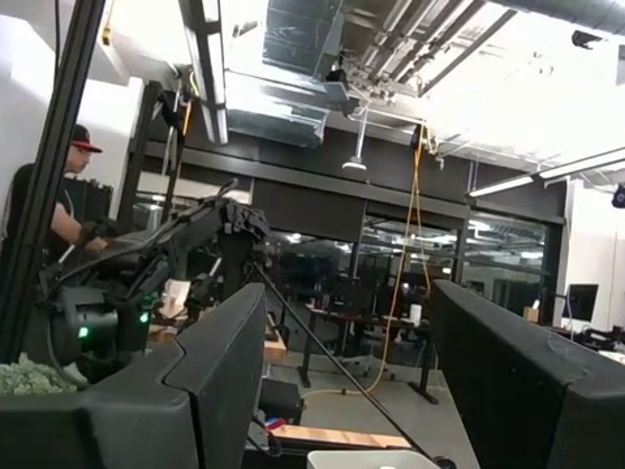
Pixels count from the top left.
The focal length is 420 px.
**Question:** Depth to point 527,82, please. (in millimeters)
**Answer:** That's 3434 millimeters.

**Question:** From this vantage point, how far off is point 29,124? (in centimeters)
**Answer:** Its depth is about 309.2 centimeters.

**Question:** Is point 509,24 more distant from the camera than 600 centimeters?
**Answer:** no

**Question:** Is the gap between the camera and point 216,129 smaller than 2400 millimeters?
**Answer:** no

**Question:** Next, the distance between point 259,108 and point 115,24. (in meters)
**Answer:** Roughly 1.416 meters.

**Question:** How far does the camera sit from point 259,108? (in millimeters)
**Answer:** I'd estimate 4197 millimeters.

